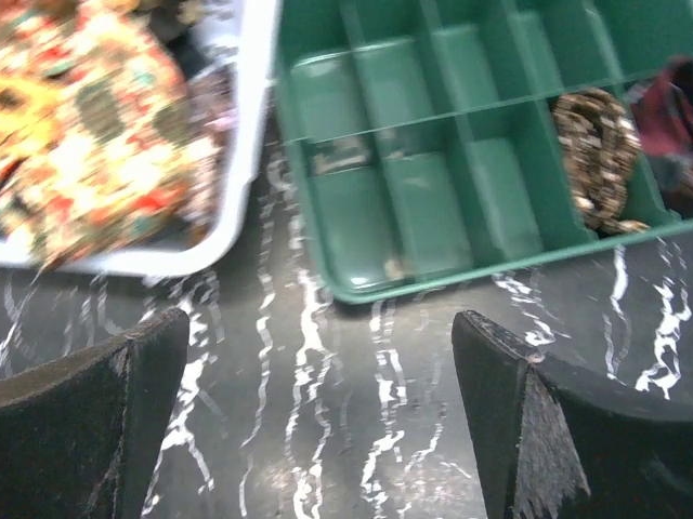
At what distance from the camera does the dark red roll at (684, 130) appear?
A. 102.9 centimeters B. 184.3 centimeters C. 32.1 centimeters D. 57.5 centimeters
C
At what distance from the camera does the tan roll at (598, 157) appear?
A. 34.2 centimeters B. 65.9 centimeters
A
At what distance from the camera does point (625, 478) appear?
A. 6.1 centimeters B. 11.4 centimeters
A
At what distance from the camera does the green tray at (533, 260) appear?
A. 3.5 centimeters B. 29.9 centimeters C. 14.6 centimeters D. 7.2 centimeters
B
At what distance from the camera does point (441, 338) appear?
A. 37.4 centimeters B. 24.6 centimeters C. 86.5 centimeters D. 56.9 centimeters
A
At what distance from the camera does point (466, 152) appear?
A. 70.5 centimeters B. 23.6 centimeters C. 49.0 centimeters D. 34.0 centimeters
D
